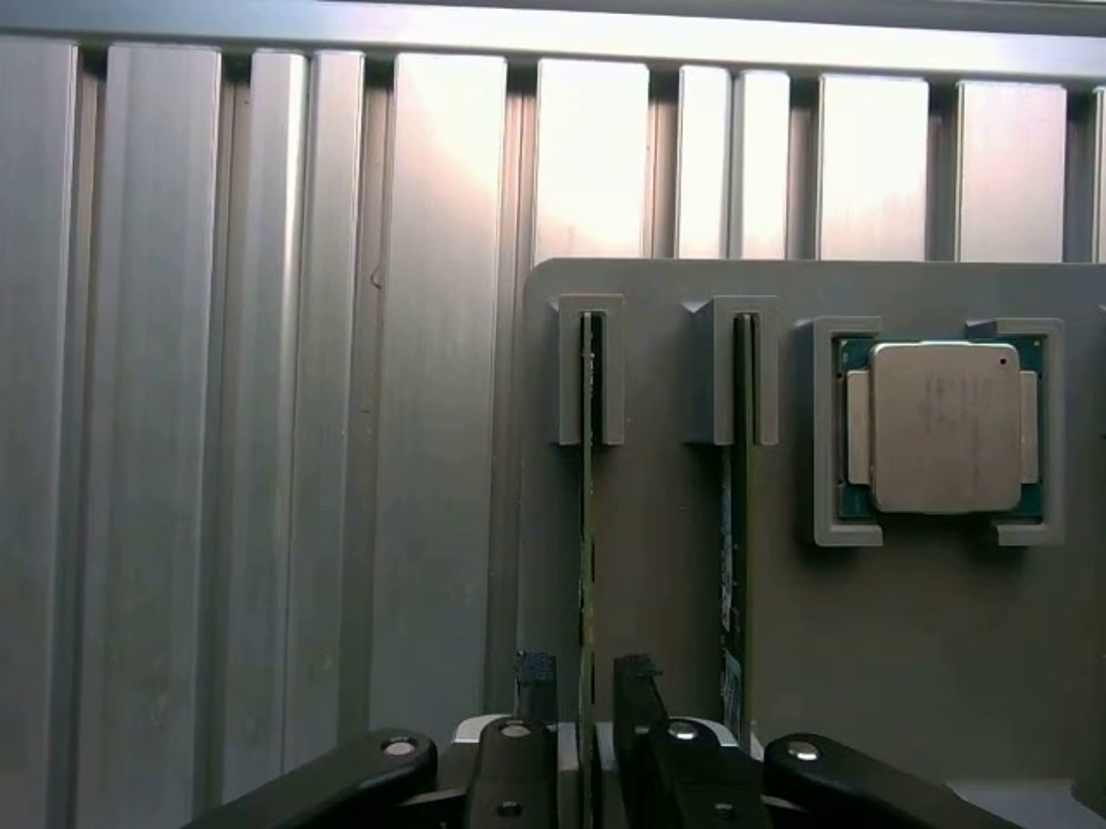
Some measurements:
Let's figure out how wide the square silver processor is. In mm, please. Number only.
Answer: 38
